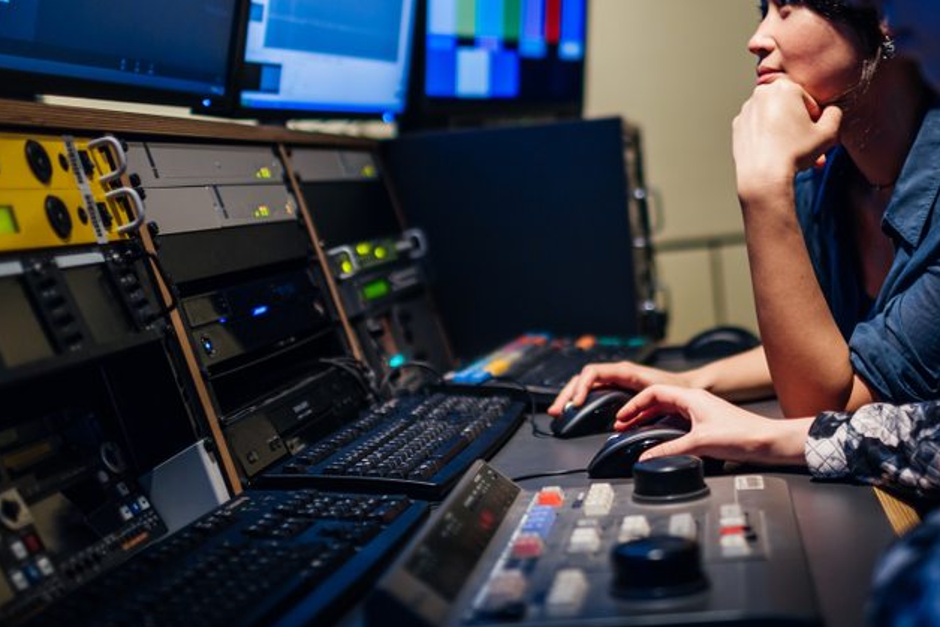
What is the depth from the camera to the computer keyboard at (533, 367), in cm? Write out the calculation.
Opposite edges: (438, 384), (653, 346)
Real size across the line of sight ≈ 33.2 cm
Apparent size = √((653 - 438)² + (384 - 346)²) = 218 px
Focal length ≈ 1060 px
Depth = focal length × real size / apparent size = 1060 × 33.2 / 218 = 161.4 cm
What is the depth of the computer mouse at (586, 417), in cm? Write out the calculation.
Opposite edges: (555, 437), (631, 393)
Real size across the line of sight ≈ 10.6 cm
Apparent size = √((631 - 555)² + (437 - 393)²) = 88 px
Depth = focal length × real size / apparent size = 1060 × 10.6 / 88 = 127.7 cm
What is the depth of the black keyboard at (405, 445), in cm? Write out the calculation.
Opposite edges: (254, 482), (524, 404)
Real size across the line of sight ≈ 30.5 cm
Apparent size = √((524 - 254)² + (482 - 404)²) = 281 px
Depth = focal length × real size / apparent size = 1060 × 30.5 / 281 = 115.1 cm
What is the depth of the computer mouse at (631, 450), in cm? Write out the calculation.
Opposite edges: (592, 479), (674, 416)
Real size across the line of sight ≈ 10.5 cm
Apparent size = √((674 - 592)² + (479 - 416)²) = 103 px
Depth = focal length × real size / apparent size = 1060 × 10.5 / 103 = 108.1 cm
